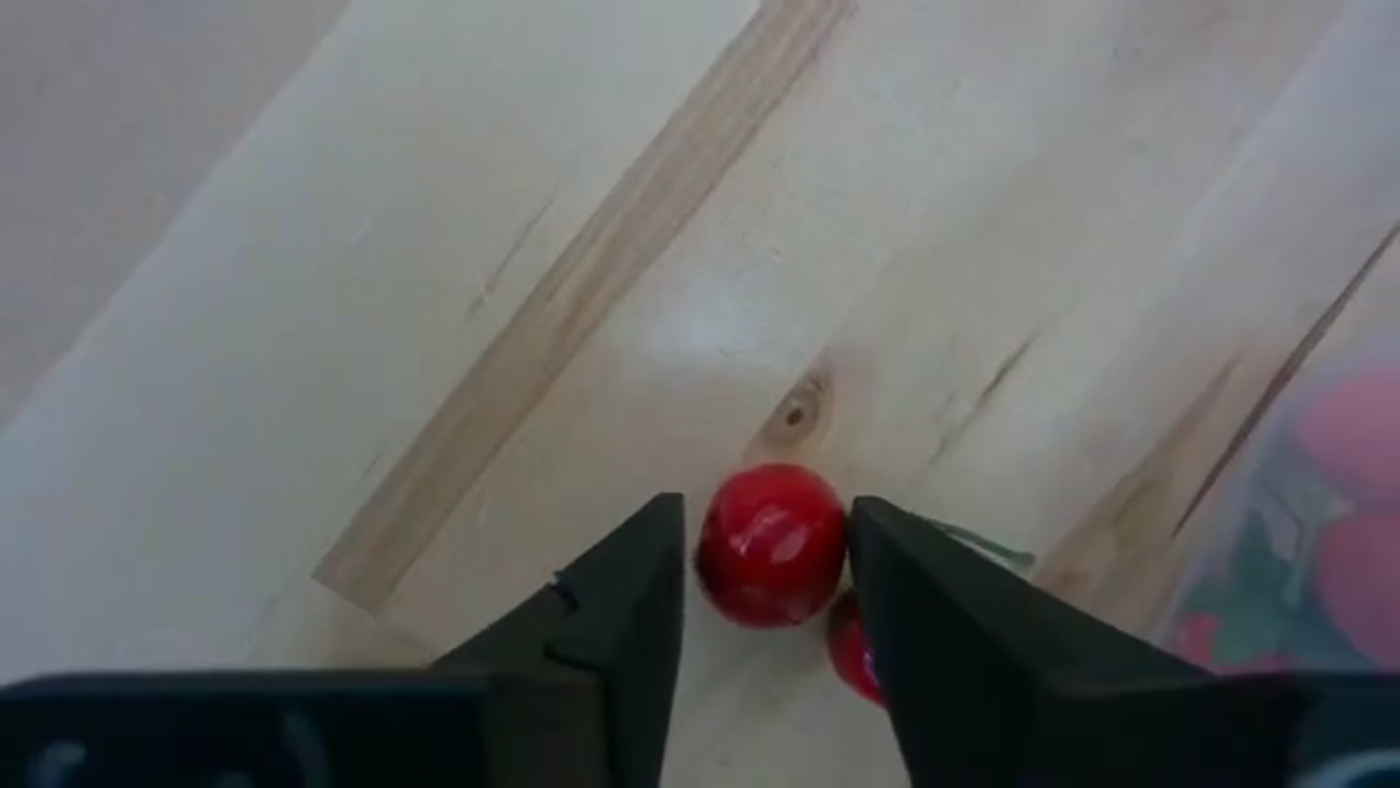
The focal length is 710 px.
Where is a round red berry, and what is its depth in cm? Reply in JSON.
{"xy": [771, 543], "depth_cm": 10.8}
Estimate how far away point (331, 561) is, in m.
0.11
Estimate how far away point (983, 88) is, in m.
0.13
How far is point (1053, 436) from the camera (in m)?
0.14
